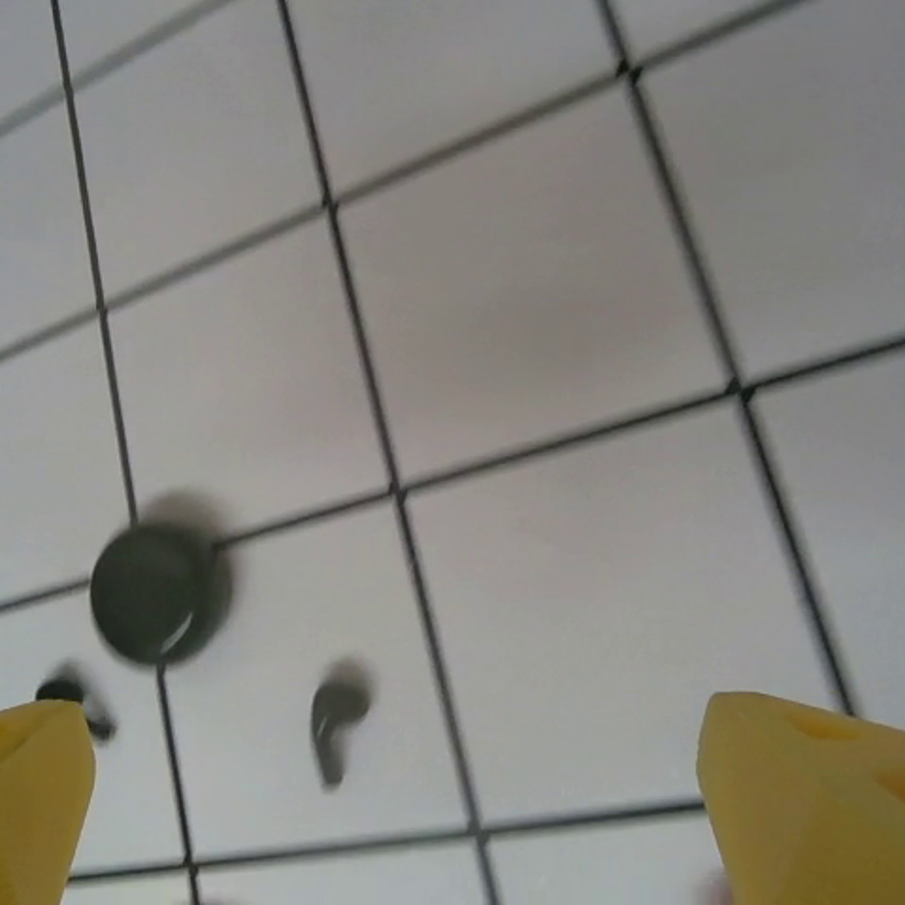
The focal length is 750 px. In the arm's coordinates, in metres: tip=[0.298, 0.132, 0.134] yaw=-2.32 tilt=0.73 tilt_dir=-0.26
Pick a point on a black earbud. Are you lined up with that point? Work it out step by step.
Black earbud: at (334, 717)
Going straight down, the gripper lands at: (566, 650)
Error right in the picture ~ -0.069 m
Error up in the picture ~ -0.019 m
Picture right, in the arm's axes = (cos(yaw), sin(yaw)) = (cos(-2.32), sin(-2.32)) = (-0.681, -0.732)
Picture up, in the arm's axes = (-sin(yaw), cos(yaw)) = (0.732, -0.681)
Move = error right * picture right + error up * picture up = -0.069 * (-0.681, -0.732) + (-0.019) * (0.732, -0.681) = (0.033, 0.063) m
Goal = tip + move = (0.298, 0.132) + (0.033, 0.063) = (0.331, 0.195) m
Distance to move = sqrt(0.033**2 + 0.063**2) = 0.071 m
Lined up (within 0.02 m)? 0.071 >= 0.02, so no
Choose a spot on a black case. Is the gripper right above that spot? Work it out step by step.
Black case: at (157, 591)
Going straight down, the gripper lands at: (566, 650)
Error right in the picture ~ -0.128 m
Error up in the picture ~ 0.019 m
Picture right, in the arm's axes = (cos(yaw), sin(yaw)) = (cos(-2.32), sin(-2.32)) = (-0.681, -0.732)
Picture up, in the arm's axes = (-sin(yaw), cos(yaw)) = (0.732, -0.681)
Move = error right * picture right + error up * picture up = -0.128 * (-0.681, -0.732) + 0.019 * (0.732, -0.681) = (0.101, 0.081) m
Goal = tip + move = (0.298, 0.132) + (0.101, 0.081) = (0.399, 0.213) m
Distance to move = sqrt(0.101**2 + 0.081**2) = 0.129 m
Lined up (within 0.02 m)? 0.129 >= 0.02, so no
